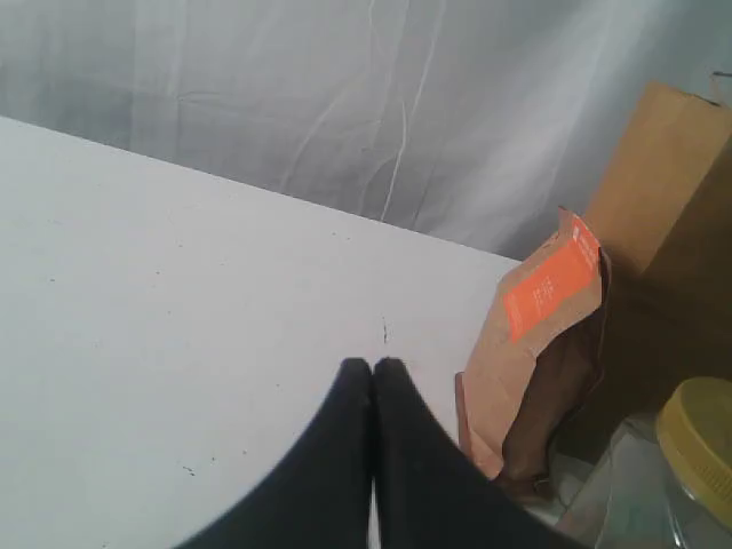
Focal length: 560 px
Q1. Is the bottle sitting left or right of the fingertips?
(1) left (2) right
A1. 2

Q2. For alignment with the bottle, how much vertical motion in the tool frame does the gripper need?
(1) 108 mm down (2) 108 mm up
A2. 1

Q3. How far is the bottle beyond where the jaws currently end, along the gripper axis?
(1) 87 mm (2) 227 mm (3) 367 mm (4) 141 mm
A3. 1

